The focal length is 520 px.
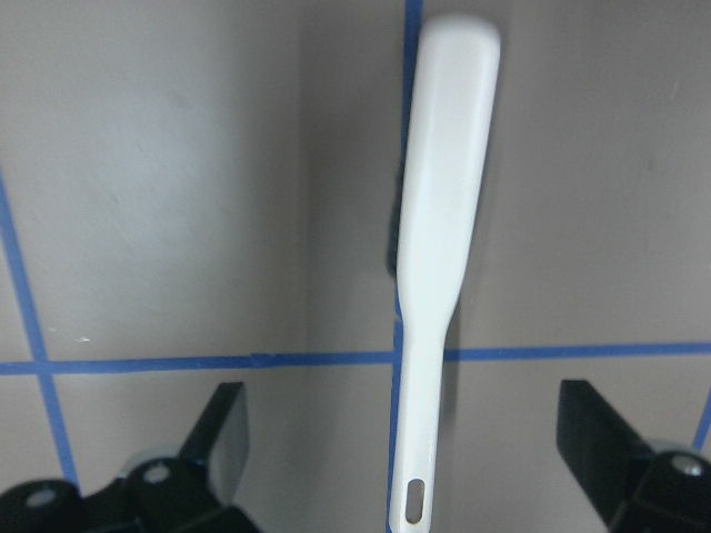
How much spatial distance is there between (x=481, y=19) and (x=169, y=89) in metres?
0.179

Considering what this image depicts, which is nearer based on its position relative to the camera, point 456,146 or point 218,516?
point 218,516

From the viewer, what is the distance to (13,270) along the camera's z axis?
1.065ft

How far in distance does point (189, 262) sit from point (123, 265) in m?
0.041

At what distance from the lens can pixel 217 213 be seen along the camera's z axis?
1.051 ft

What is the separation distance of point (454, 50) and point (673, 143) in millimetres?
172

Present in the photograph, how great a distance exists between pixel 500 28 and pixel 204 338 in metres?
0.266

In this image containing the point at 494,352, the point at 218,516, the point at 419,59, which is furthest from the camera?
the point at 494,352

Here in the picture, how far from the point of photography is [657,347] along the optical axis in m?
0.379

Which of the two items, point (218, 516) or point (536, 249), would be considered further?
point (536, 249)

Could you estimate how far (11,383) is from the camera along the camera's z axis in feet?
1.160

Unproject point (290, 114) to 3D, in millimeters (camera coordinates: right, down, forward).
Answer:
(-43, -87, 302)

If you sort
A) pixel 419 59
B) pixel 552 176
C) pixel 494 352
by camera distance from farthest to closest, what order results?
pixel 494 352 → pixel 552 176 → pixel 419 59

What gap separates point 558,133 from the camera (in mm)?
317

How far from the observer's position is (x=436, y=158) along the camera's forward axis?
0.862 feet

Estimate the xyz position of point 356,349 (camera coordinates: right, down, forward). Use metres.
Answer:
(-0.006, 0.059, 0.362)

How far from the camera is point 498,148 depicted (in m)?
0.317

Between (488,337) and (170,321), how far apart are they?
21.7cm

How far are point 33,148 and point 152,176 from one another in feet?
0.221

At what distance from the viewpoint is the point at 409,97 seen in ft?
0.990

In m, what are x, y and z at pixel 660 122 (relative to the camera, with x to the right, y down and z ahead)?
(0.182, -0.088, 0.319)

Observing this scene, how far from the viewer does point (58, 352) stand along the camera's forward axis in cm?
34.7
